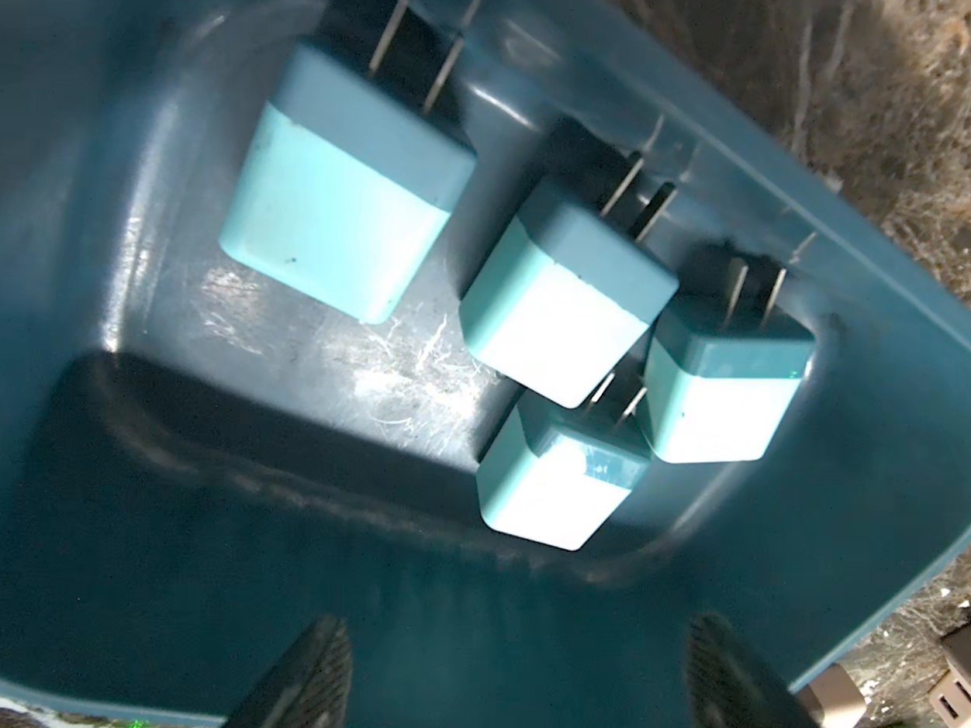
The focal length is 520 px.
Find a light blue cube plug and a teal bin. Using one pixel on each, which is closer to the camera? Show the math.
Light blue cube plug: at (354, 179), depth ≈ 10.6 cm
Teal bin: at (126, 460), depth ≈ 14.7 cm
Compare the depths: 10.6 < 14.7
Answer: light blue cube plug
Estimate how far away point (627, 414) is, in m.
0.160
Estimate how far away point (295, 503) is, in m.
0.171
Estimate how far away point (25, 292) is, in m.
0.113
